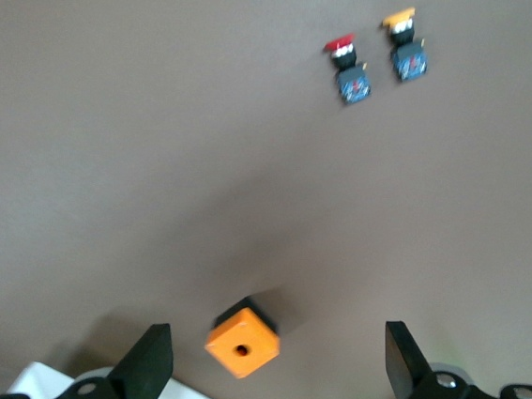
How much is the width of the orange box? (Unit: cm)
Around 8.7 centimetres across.
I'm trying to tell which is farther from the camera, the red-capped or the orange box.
I'd go with the orange box.
